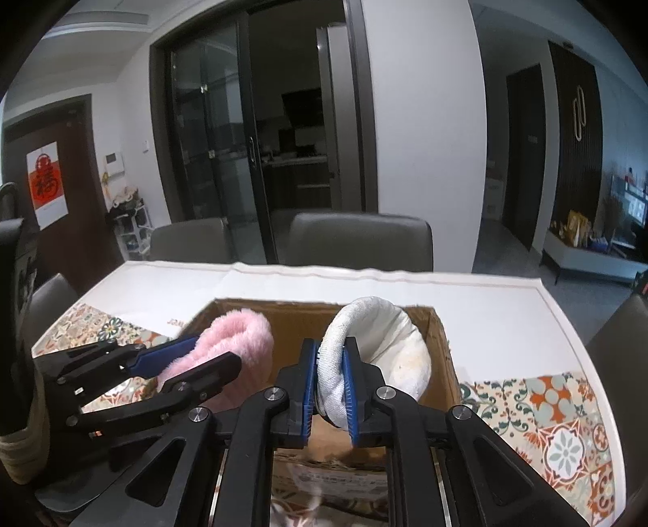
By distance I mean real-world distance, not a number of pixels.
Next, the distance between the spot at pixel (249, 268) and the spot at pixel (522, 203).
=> 303.8 centimetres
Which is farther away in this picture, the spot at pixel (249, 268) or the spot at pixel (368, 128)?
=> The spot at pixel (368, 128)
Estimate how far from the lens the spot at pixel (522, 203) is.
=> 216.2 centimetres
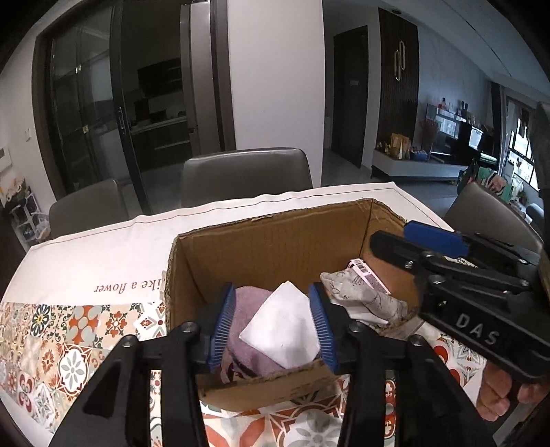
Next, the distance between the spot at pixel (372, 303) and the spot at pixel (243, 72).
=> 128.5 centimetres
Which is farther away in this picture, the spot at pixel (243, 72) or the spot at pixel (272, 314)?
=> The spot at pixel (243, 72)
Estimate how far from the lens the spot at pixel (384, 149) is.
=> 205.7 centimetres
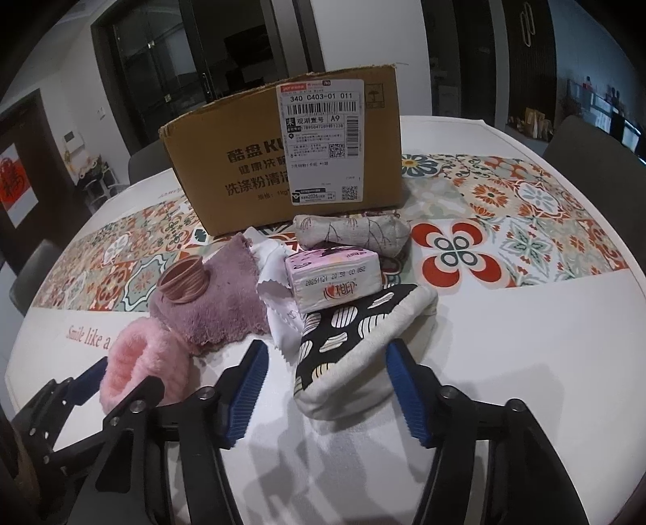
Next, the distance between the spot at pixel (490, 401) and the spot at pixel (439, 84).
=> 377.3 centimetres
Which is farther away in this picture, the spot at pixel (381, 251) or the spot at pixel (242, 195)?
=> The spot at pixel (242, 195)
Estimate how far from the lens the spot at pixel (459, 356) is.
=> 14.3 centimetres
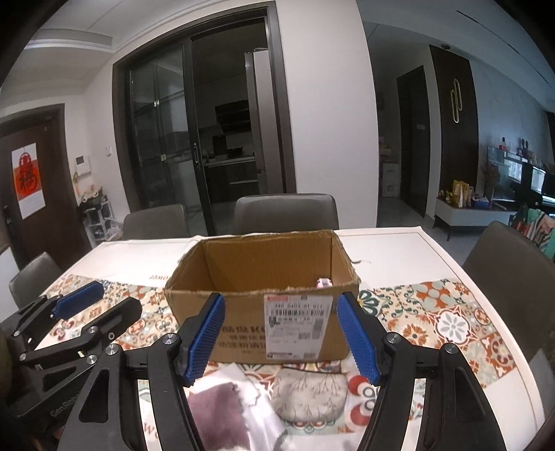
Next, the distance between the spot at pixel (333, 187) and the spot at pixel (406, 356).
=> 144.2 centimetres
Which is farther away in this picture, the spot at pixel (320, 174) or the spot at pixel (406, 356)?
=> The spot at pixel (320, 174)
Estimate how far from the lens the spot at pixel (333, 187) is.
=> 141.1 centimetres
